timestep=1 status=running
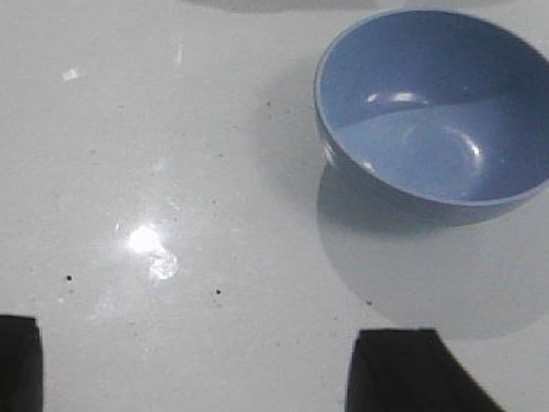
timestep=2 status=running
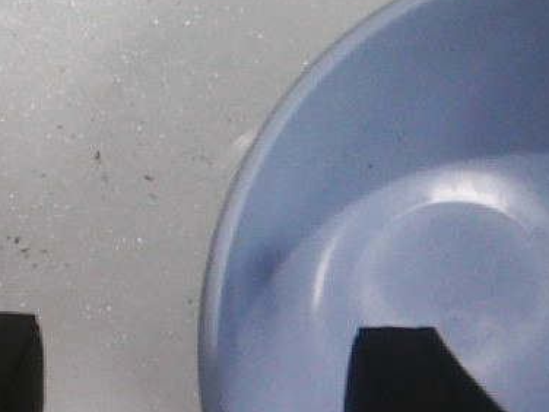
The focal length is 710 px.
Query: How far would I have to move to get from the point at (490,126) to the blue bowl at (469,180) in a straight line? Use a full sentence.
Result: The point at (490,126) and the blue bowl at (469,180) are 0.7 in apart.
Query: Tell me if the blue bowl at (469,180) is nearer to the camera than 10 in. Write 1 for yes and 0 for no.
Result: 1
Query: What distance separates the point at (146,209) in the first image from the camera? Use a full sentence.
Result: From where the picture was taken, the point at (146,209) in the first image is about 15.4 in away.
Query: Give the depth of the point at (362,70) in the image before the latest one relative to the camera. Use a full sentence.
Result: The camera is separated from the point at (362,70) in the image before the latest one by 16.7 in.
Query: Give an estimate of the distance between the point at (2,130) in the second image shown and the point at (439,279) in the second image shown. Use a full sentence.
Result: From the point at (2,130) in the second image shown to the point at (439,279) in the second image shown it is 4.4 in.
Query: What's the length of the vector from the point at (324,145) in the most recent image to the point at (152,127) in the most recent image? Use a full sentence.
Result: In the real scene, the point at (324,145) in the most recent image and the point at (152,127) in the most recent image are separated by 1.8 in, point to point.
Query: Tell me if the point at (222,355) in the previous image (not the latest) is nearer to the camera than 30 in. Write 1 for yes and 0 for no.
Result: 1
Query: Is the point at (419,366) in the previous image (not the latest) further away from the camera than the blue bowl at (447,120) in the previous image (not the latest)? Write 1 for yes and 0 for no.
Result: 0
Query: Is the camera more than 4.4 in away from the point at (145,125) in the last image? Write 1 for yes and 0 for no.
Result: 1
